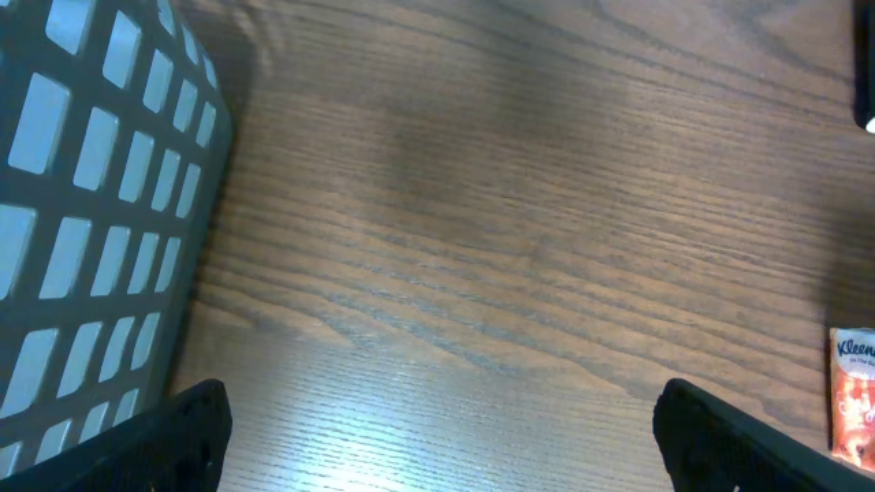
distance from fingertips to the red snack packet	0.29 m
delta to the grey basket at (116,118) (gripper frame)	0.11 m to the left, 0.05 m up and 0.08 m forward
